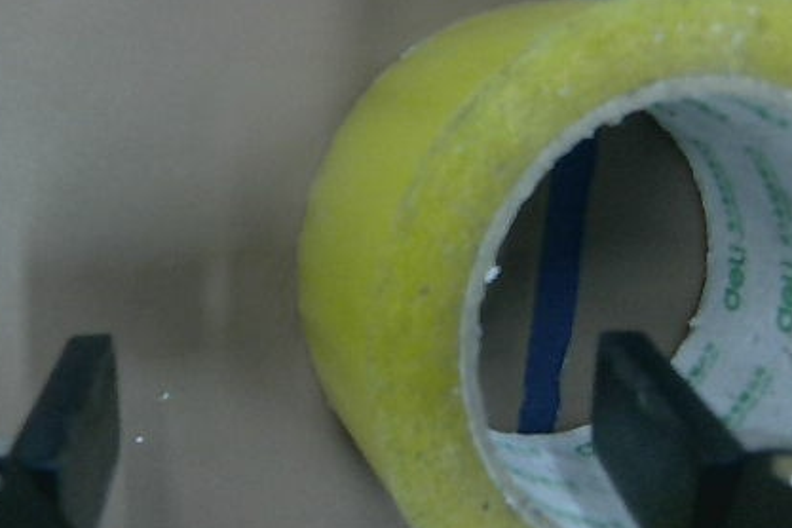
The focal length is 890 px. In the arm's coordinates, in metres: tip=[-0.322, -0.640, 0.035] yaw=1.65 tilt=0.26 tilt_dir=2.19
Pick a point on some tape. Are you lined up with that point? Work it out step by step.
Tape: at (762, 84)
Spot straight below the gripper: (355, 368)
Gap right in the picture ≈ 0.059 m
Gap up in the picture ≈ 0.049 m
Picture right, in the arm's axes = (cos(yaw), sin(yaw)) = (cos(1.65), sin(1.65)) = (-0.079, 0.997)
Picture up, in the arm's axes = (-sin(yaw), cos(yaw)) = (-0.997, -0.079)
Move = gap right · picture right + gap up · picture up = 0.059 · (-0.079, 0.997) + 0.049 · (-0.997, -0.079) = (-0.054, 0.055) m
Target = tip + move = (-0.322, -0.640) + (-0.054, 0.055) = (-0.376, -0.585) m
Distance to move = √((-0.054)² + 0.055²) = 0.077 m
Lined up (within 0.02 m)? 0.077 ≥ 0.02, so no
